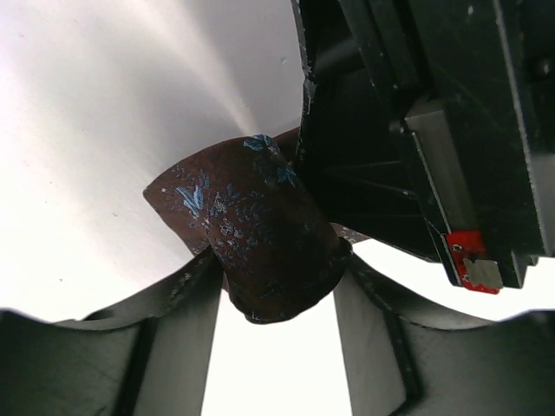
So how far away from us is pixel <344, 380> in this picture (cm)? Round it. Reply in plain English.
Pixel <344, 380> lies at roughly 22 centimetres from the camera.

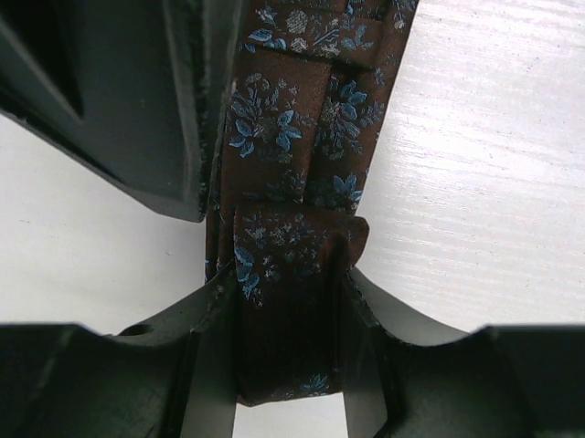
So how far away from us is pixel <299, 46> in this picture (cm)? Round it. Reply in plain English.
Pixel <299, 46> lies at roughly 11 centimetres from the camera.

